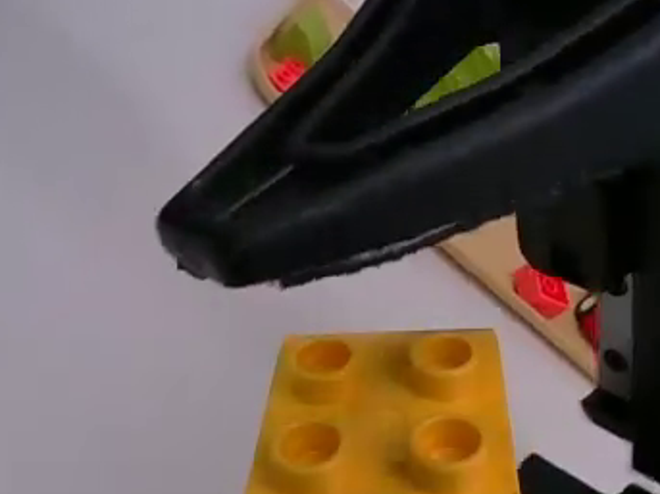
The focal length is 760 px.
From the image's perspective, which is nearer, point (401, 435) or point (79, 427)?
point (401, 435)

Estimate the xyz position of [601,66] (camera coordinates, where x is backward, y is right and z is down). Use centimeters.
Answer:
(-6.5, 2.3, -1.5)

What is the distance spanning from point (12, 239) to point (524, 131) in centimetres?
31.2

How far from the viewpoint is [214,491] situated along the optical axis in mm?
324

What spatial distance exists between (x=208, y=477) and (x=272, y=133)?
27.7cm

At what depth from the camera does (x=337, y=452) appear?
0.284 ft

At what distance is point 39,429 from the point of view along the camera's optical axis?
297 mm

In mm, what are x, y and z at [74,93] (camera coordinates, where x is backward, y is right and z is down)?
(-400, -129, -77)

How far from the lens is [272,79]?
1.592 feet

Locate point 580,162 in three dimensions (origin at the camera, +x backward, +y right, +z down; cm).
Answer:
(-6.5, 2.2, -0.7)

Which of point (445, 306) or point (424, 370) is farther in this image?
point (445, 306)

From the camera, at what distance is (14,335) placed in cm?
31.2

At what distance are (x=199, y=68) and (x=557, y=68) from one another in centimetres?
41.9

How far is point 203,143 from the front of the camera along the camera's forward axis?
0.434m

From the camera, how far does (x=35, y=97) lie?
0.384m

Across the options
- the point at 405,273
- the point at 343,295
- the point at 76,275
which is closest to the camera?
the point at 76,275

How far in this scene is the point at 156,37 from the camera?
45.9 cm

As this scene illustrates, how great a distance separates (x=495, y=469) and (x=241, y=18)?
0.474 metres

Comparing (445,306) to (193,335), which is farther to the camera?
(445,306)

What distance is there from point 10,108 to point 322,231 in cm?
35.0

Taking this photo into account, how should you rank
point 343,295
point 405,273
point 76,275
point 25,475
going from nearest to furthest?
point 25,475
point 76,275
point 343,295
point 405,273

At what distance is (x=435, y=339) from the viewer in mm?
106

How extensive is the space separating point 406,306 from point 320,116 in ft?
1.283
